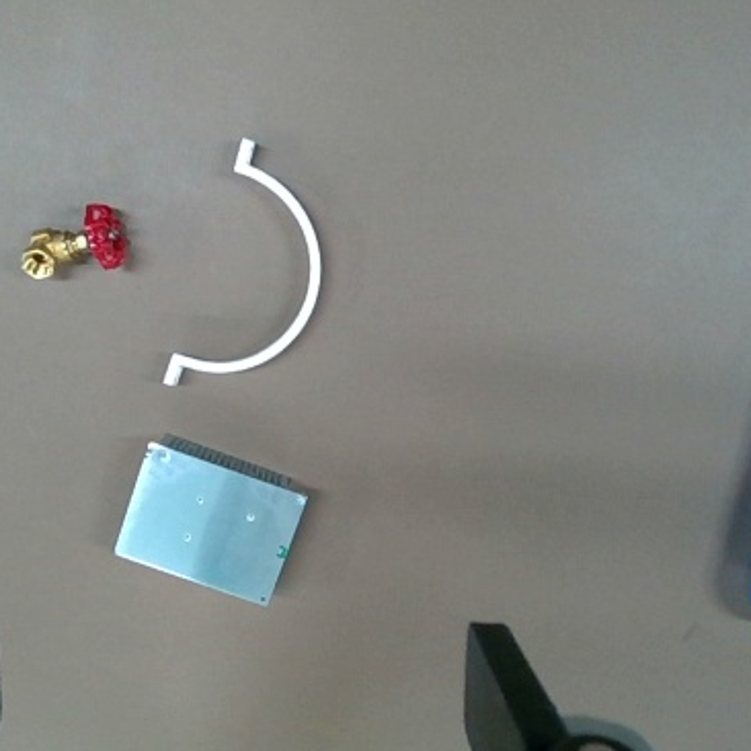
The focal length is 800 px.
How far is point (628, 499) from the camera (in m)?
0.647
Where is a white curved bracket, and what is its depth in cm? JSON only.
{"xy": [181, 362], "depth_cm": 62.2}
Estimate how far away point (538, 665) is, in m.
0.672
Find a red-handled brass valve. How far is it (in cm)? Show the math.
Pixel: (54, 249)
Edges: (30, 247), (123, 232)
Apparent size = √((123 − 30)² + (247 − 232)²) = 94 px
Physical size ≈ 7.2 cm
Depth = focal length × physical size / apparent size = 800 × 7.2 / 94 = 61.3 cm
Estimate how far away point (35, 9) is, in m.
0.606
